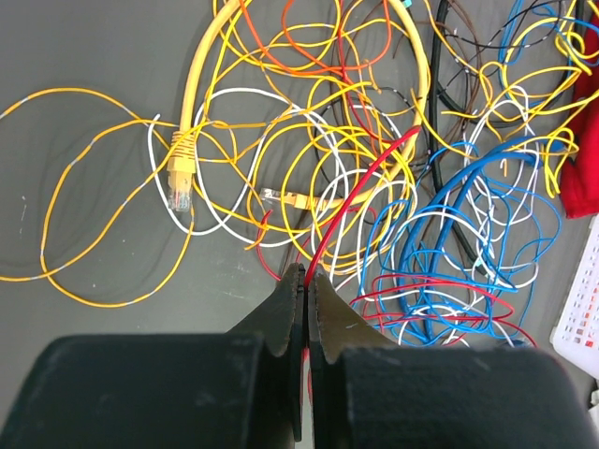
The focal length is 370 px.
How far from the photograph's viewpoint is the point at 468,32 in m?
0.317

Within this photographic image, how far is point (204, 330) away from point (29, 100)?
0.511 feet

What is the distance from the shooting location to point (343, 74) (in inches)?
10.06

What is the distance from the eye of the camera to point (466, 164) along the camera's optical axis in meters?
0.327

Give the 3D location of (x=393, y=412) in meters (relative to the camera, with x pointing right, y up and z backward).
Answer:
(0.007, -0.015, -0.030)

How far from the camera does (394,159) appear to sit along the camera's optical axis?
28.1 cm

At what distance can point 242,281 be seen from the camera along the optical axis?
0.241 meters

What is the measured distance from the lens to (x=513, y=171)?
14.70 inches

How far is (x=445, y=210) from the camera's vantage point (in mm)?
320

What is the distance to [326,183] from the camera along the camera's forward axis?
25.9 centimetres

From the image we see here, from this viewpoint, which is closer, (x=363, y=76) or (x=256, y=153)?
(x=256, y=153)

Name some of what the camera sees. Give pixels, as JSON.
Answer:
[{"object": "clear plug", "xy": [180, 182]}, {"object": "thin red wire", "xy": [365, 178]}]

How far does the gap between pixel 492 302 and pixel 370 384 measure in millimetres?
402

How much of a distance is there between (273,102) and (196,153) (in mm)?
63

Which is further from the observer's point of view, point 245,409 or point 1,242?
point 1,242

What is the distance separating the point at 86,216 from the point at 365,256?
0.181m

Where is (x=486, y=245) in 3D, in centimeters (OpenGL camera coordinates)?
(17.5, -2.0, -35.0)

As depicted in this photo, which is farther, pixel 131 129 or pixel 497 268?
pixel 497 268
